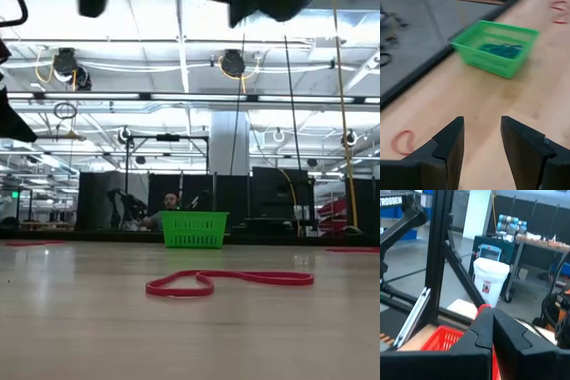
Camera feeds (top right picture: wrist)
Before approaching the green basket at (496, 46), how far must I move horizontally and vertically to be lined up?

Right 2.4 inches; up 1.1 inches

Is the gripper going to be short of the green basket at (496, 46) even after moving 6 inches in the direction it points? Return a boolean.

True

